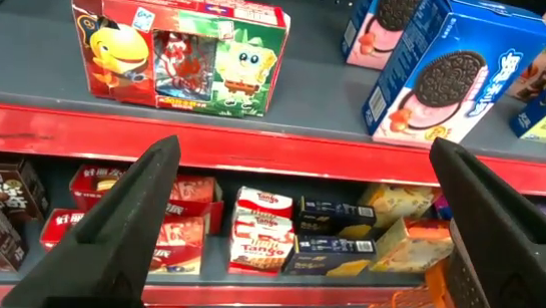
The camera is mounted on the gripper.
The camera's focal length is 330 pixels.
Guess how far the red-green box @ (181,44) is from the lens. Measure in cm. Maybe 25.6 cm.
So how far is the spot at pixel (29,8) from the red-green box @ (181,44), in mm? They're about 233 mm apart.
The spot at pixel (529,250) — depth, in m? About 0.071 m from the camera.
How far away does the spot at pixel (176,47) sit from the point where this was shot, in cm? 25.8 cm from the camera.
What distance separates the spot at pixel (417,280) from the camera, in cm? Roughly 71.2 cm from the viewpoint.
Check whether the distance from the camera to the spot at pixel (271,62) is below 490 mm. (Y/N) Y.
